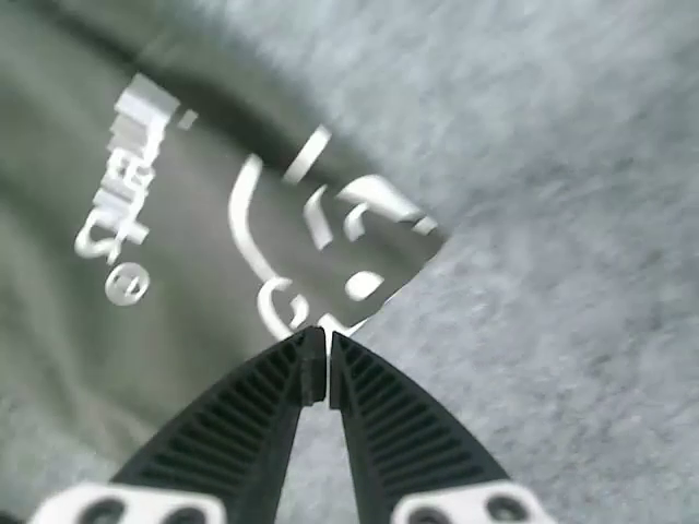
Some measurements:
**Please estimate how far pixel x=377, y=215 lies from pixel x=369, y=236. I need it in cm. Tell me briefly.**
~0.8 cm

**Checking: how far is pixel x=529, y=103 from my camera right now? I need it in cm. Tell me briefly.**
Looks like 15.7 cm.

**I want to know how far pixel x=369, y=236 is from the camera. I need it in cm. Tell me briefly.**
Roughly 17.8 cm.

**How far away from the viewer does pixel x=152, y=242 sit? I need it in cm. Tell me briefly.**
It's about 18.1 cm away.

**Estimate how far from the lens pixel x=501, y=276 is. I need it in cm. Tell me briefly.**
Estimated at 18.5 cm.

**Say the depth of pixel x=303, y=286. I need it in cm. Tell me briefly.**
18.8 cm or so.

